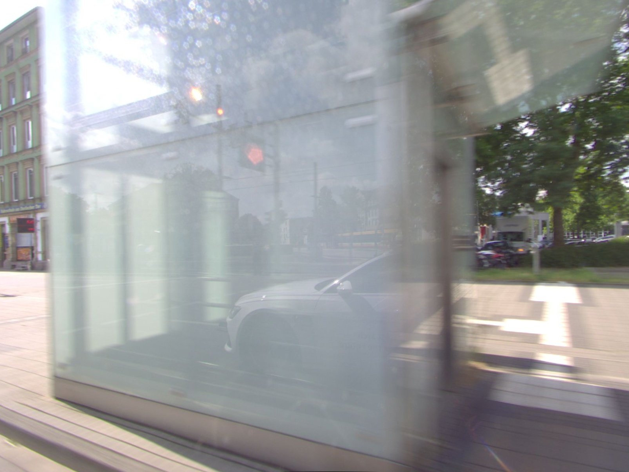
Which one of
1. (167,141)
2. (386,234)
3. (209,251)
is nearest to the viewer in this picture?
(386,234)

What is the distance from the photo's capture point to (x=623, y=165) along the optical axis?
25.2 metres

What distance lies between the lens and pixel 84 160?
3363 mm

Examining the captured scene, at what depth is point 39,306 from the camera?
34.5 feet

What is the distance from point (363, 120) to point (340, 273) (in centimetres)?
83

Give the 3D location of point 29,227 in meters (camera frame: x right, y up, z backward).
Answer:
(-19.34, 0.52, -26.88)

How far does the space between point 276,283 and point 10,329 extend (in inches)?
294

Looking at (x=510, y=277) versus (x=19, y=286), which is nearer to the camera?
(x=510, y=277)

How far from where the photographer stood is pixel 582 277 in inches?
423

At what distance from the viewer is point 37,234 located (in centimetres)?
2913

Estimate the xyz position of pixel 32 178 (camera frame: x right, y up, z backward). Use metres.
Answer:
(-20.73, 4.07, -29.17)

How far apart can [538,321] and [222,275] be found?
621cm

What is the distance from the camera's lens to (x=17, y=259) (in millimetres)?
30241

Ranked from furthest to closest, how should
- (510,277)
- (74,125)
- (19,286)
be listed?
(19,286) > (510,277) > (74,125)

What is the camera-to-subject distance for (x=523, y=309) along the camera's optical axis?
7697 millimetres

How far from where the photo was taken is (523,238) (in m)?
27.0

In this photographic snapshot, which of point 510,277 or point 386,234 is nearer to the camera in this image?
point 386,234

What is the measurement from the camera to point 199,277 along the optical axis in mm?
2732

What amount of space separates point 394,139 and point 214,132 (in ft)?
4.21

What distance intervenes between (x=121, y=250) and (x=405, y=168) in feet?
7.76

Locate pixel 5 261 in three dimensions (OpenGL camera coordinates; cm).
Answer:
(-2464, -198, -3162)

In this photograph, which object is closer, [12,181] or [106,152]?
[106,152]

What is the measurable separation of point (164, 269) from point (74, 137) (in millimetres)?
1566
